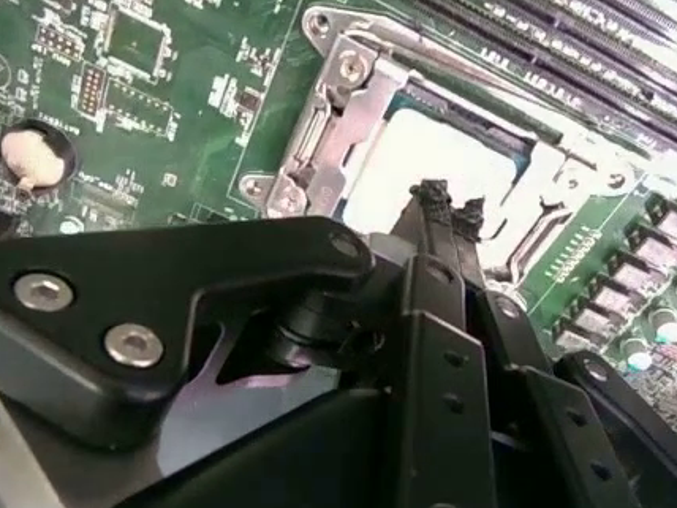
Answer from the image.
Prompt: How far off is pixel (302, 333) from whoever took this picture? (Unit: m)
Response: 0.108

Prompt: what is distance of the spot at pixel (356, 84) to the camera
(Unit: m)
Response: 0.170

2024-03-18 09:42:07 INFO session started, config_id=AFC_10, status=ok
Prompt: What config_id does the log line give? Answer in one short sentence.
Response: The config_id in the log line is AFC_10.

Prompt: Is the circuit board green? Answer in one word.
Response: Yes

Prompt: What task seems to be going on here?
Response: A robot gripper seems to be working at the processor socket of a computer motherboard.

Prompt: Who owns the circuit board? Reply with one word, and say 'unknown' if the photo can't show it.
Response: Unknown

